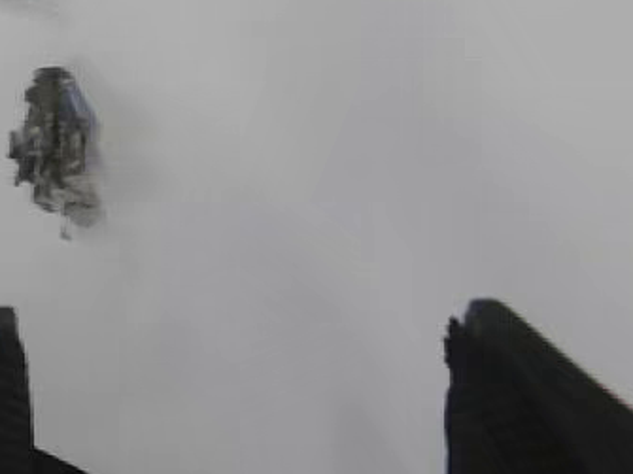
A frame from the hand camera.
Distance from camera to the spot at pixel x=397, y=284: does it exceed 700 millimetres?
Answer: no
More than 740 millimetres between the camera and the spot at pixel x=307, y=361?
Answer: no
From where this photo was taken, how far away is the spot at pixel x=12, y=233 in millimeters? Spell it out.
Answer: three hundred four millimetres
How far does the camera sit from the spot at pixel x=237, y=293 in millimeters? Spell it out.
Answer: three hundred four millimetres
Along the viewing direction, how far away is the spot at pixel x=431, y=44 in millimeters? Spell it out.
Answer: two hundred eighty-nine millimetres
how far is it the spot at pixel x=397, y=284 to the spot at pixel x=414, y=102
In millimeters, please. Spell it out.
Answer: fifty-eight millimetres
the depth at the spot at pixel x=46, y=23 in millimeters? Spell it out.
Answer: two hundred ninety-three millimetres
